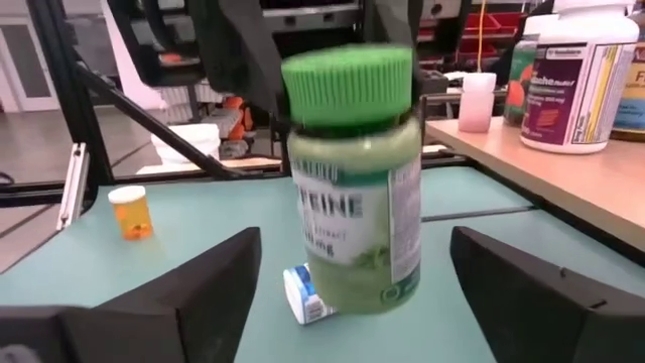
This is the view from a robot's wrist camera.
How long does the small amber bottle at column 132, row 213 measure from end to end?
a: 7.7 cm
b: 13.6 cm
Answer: a
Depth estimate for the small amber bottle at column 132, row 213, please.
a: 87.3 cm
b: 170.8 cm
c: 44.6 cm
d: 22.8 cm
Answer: c
